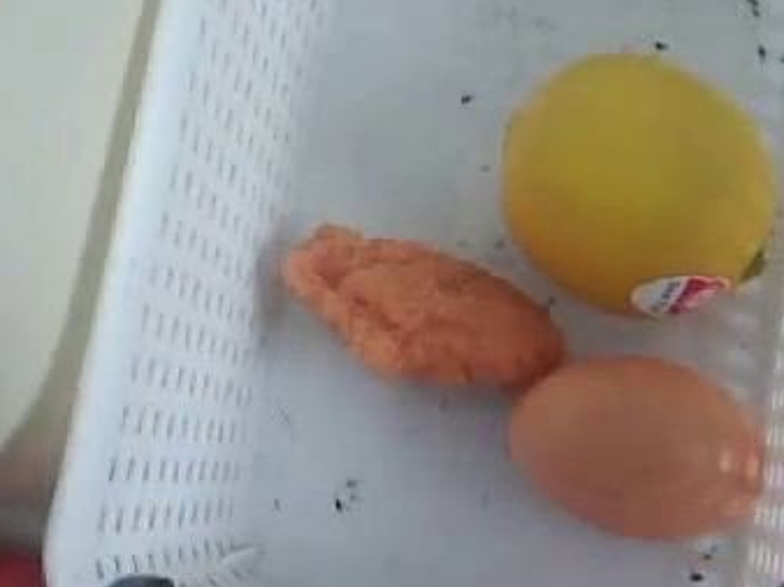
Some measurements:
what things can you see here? yellow fruit, brown egg, fried chicken-like piece, white basket
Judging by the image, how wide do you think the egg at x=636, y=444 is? 40 mm
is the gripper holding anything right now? no, nothing that can be seen
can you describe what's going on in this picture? a white plastic basket with slotted sides is seen from above, with a round yellow fruit, a brown egg and a piece of what looks like fried chicken inside. the fruit has a red and white sticker on it, and there are small dark specks on the bottom of the basket.
